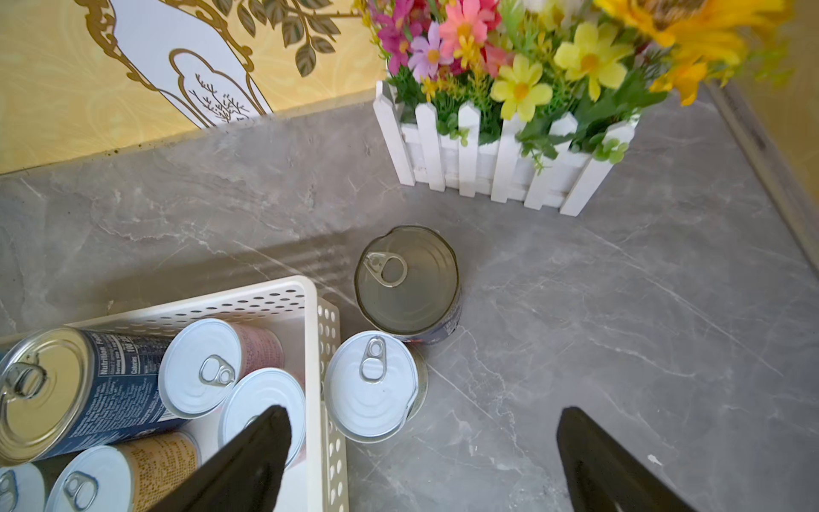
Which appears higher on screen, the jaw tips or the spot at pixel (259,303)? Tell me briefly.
The spot at pixel (259,303) is higher in the 2D image.

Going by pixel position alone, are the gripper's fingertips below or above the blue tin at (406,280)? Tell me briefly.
In the photo, the gripper's fingertips are below the blue tin at (406,280).

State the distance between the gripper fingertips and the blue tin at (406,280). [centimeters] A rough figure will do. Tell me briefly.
That's about 11 centimeters.

